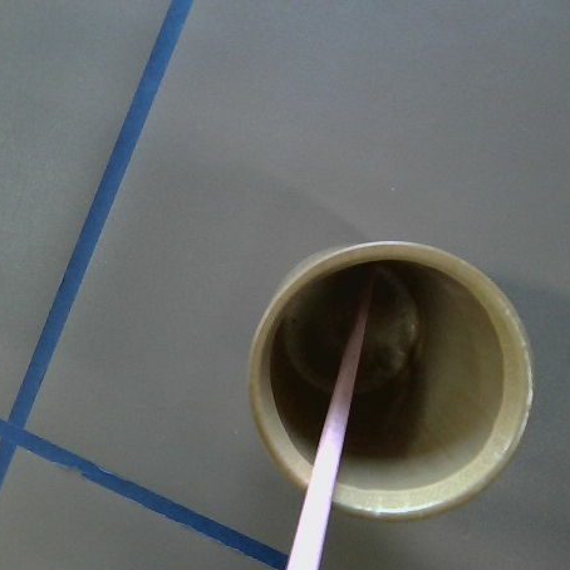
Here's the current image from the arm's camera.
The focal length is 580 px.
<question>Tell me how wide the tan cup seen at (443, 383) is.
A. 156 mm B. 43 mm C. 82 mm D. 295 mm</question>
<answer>C.</answer>
